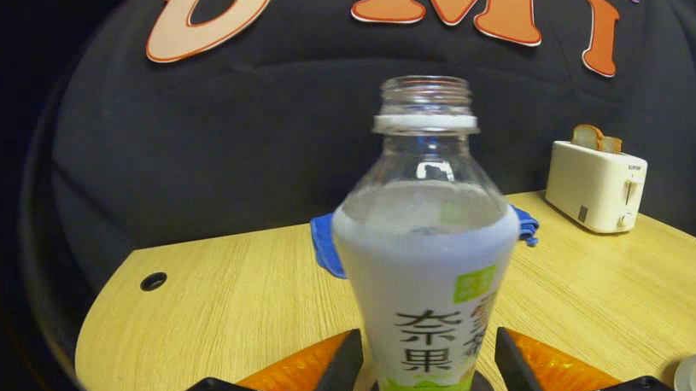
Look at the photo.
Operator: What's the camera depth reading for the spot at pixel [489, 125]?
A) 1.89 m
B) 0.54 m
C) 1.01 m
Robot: B)
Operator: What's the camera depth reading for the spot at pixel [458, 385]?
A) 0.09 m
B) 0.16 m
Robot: A)
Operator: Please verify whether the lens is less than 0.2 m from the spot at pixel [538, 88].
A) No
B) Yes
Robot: A)
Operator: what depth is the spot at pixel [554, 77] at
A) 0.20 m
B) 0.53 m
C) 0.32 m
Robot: B)
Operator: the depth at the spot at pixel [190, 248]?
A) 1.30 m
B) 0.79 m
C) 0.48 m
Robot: C)
